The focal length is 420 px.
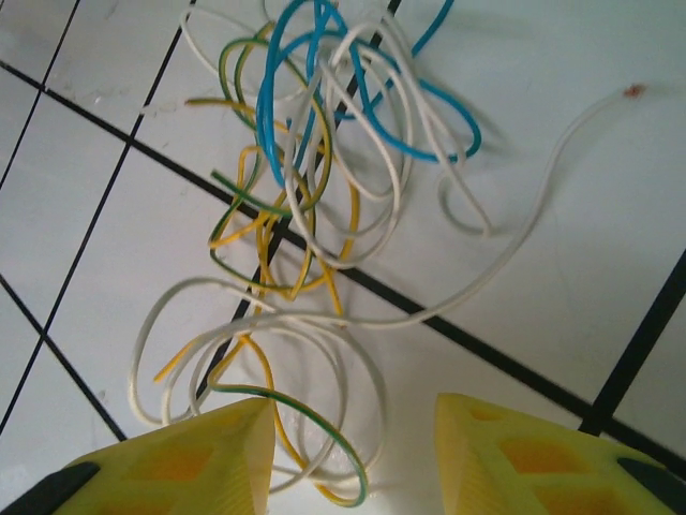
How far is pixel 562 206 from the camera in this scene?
0.100m

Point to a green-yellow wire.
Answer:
[326, 426]

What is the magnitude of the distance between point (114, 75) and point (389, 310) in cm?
18.2

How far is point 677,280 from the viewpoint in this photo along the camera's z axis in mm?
87

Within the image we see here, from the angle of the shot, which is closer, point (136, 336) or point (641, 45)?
point (641, 45)

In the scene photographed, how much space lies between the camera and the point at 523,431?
0.237 ft

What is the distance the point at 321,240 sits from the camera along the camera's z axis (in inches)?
5.16

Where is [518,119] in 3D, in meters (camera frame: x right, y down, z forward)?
(0.045, -0.037, 0.108)

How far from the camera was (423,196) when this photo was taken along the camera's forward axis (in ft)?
0.384

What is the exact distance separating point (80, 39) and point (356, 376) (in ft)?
0.765

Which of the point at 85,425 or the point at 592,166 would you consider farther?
the point at 85,425

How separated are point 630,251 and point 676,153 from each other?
23 millimetres

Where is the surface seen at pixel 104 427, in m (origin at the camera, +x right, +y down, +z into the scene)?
(-0.094, 0.065, 0.166)

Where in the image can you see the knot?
(323, 138)

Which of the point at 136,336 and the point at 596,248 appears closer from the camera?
the point at 596,248

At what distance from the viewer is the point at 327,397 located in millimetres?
122

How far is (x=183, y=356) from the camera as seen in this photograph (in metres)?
0.151

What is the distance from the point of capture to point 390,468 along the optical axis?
110mm

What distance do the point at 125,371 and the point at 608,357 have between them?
0.532 ft
